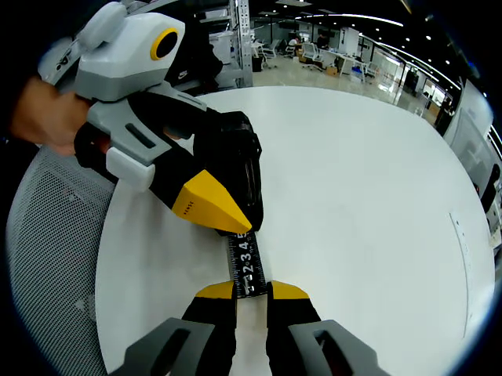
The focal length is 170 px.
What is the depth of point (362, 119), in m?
0.288
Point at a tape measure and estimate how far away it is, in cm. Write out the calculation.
Position in the image: (245, 260)
Edges: (231, 268), (261, 261)
Span in pixels = sqrt((261 - 231)**2 + (268 - 261)**2) = 31 px
True span ~ 2.3 cm
Depth = focal length * true span / span in pixels = 170 * 2.3 / 31 = 12.6 cm
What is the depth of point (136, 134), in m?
0.083
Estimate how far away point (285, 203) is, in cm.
17.0
